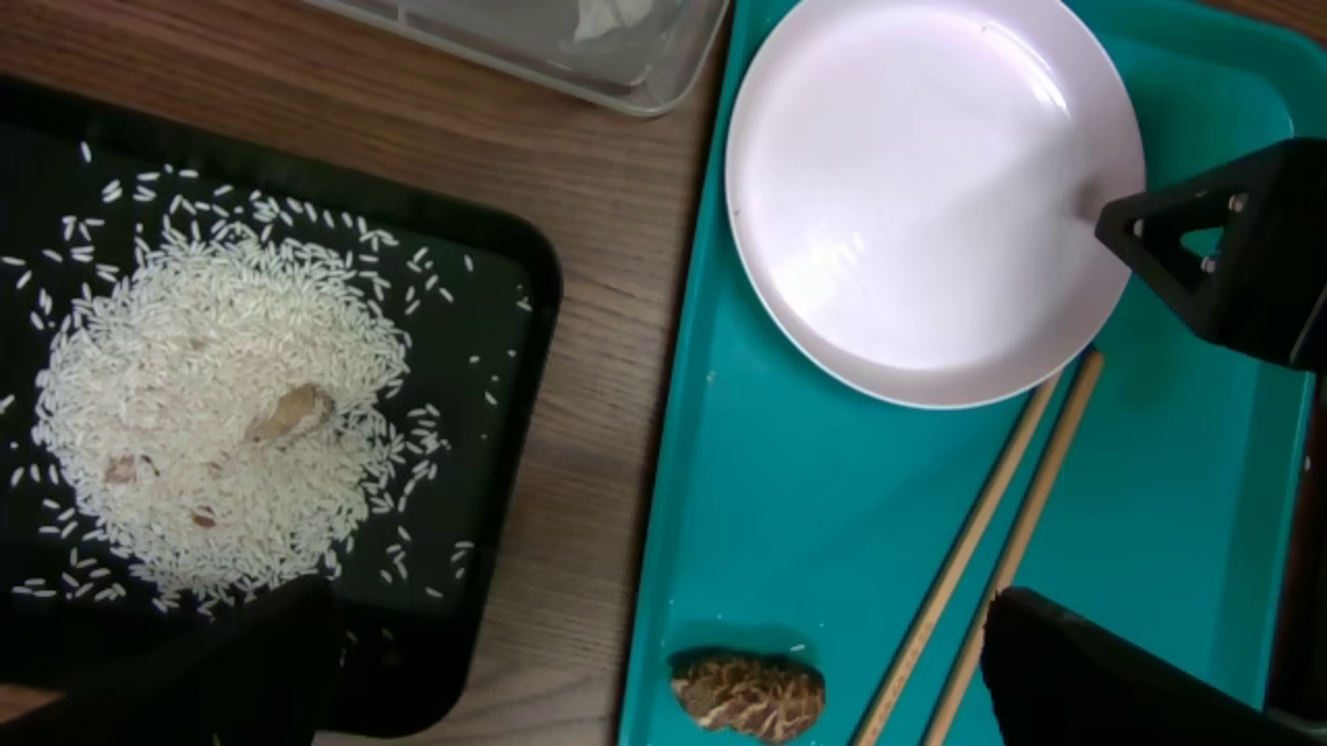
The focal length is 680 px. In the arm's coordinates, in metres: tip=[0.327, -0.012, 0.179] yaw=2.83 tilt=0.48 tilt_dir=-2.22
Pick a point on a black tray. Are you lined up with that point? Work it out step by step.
Black tray: at (67, 639)
Going straight down, the gripper lands at: (586, 455)
Gap right in the picture ≈ -0.187 m
Gap up in the picture ≈ -0.065 m
Picture right, in the arm's axes = (cos(yaw), sin(yaw)) = (cos(2.83), sin(2.83)) = (-0.952, 0.307)
Picture up, in the arm's axes = (-sin(yaw), cos(yaw)) = (-0.307, -0.952)
Move = gap right × picture right + gap up × picture up = -0.187 × (-0.952, 0.307) + (-0.065) × (-0.307, -0.952) = (0.198, 0.004) m
Target = tip + move = (0.327, -0.012) + (0.198, 0.004) = (0.525, -0.008) m
Distance to move = √(0.198² + 0.004²) = 0.198 m
Lined up (within 0.02 m)? 0.198 ≥ 0.02, so no
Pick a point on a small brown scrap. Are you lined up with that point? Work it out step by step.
Small brown scrap: at (753, 695)
Going straight down, the gripper lands at: (586, 455)
Gap right in the picture ≈ 0.063 m
Gap up in the picture ≈ -0.092 m
Picture right, in the arm's axes = (cos(yaw), sin(yaw)) = (cos(2.83), sin(2.83)) = (-0.952, 0.307)
Picture up, in the arm's axes = (-sin(yaw), cos(yaw)) = (-0.307, -0.952)
Move = gap right × picture right + gap up × picture up = 0.063 × (-0.952, 0.307) + (-0.092) × (-0.307, -0.952) = (-0.032, 0.107) m
Target = tip + move = (0.327, -0.012) + (-0.032, 0.107) = (0.295, 0.095) m
Distance to move = √((-0.032)² + 0.107²) = 0.112 m
Lined up (within 0.02 m)? 0.112 ≥ 0.02, so no
